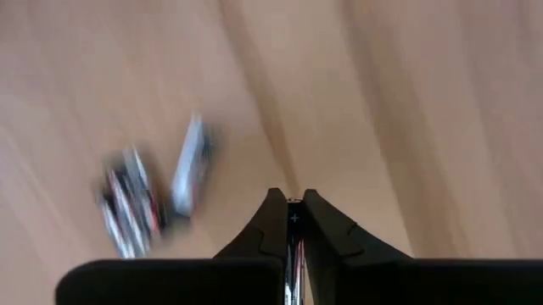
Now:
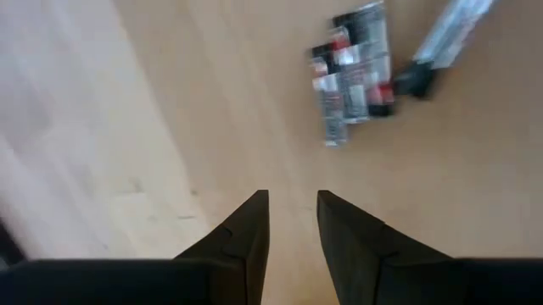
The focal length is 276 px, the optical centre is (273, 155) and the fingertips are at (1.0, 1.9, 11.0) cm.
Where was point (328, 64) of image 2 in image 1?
[112, 208]
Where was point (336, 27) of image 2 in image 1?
[111, 171]
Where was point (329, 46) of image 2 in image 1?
[110, 190]
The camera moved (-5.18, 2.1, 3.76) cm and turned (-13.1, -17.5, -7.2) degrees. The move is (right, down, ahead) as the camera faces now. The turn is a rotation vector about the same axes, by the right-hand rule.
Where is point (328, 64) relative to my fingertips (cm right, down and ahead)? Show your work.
In image 1: (112, 208)
Lens distortion: small
With the camera's turn undone = (112, 208) rotated by (13.1, 17.5, 7.2) degrees = (211, 128)
Parallax in x = 211 - 328 = -117 px
Pixels from centre = 211 - 273 = -62 px
Depth = (focal length * move right - pixels from centre * move ahead) / parallax = (276 * (-5.18) - (-62) * 3.76) / (-117) = (-1429.68 - (-233.12)) / (-117) = -1196.56 / (-117) = 10.2 cm
Right of the camera = (x - centre x) * depth / focal length = (328 - 273) * 10.2 / 276 = 2.0 cm
Down from the camera = (y - centre y) * depth / focal length = (64 - 155) * 10.2 / 276 = -3.4 cm
From the fingertips = (right, down, depth) - fingertips = (2.0, -3.4, 10.2) - (1.0, 1.9, 11.0) = (1.0, -5.3, -0.8) cm
Between the fingers? no
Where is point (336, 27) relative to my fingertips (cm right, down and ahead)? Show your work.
In image 1: (111, 171)
Lens distortion: small
With the camera's turn undone = (111, 171) rotated by (13.1, 17.5, 7.2) degrees = (211, 95)
Parallax in x = 211 - 336 = -125 px
Pixels from centre = 211 - 273 = -62 px
Depth = (focal length * move right - pixels from centre * move ahead) / parallax = (276 * (-5.18) - (-62) * 3.76) / (-125) = (-1429.68 - (-233.12)) / (-125) = -1196.56 / (-125) = 9.6 cm
Right of the camera = (x - centre x) * depth / focal length = (336 - 273) * 9.6 / 276 = 2.2 cm
Down from the camera = (y - centre y) * depth / focal length = (27 - 155) * 9.6 / 276 = -4.5 cm
From the fingertips = (right, down, depth) - fingertips = (2.2, -4.5, 9.6) - (1.0, 1.9, 11.0) = (1.2, -6.4, -1.4) cm
Between the fingers? no
